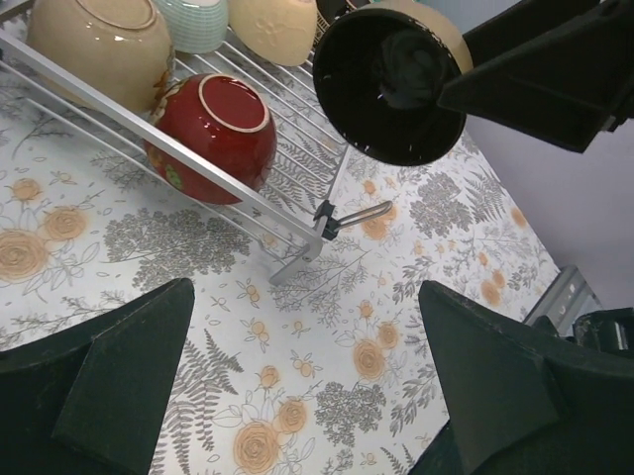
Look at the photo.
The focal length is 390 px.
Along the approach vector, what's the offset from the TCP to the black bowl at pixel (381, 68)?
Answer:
Approx. 18.9cm
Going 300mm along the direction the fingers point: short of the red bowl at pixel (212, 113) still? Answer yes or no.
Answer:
No
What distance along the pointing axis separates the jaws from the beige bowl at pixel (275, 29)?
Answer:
Approx. 36.7cm
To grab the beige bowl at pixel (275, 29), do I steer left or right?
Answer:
Left
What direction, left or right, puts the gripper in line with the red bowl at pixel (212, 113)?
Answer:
Left
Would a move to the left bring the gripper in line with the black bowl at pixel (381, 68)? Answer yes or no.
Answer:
No
